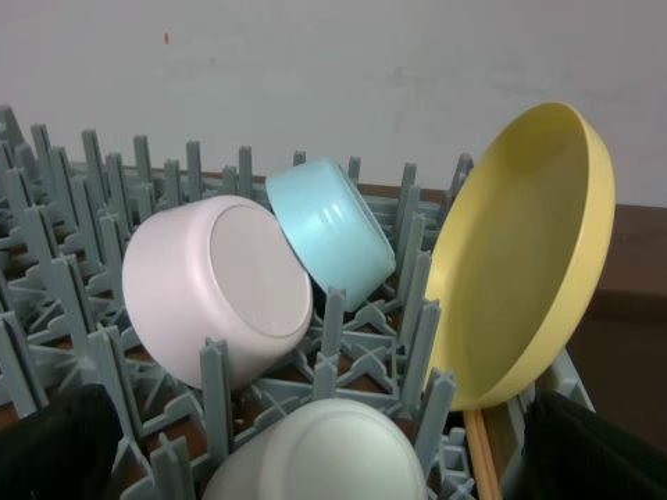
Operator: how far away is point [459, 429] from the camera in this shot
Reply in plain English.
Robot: About 259 millimetres from the camera.
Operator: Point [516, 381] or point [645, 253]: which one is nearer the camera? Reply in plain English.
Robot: Point [516, 381], it seems.
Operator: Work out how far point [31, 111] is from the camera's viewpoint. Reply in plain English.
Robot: It's roughly 569 millimetres from the lens.
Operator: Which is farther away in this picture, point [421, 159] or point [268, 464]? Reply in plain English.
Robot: Point [421, 159] is the more distant one.
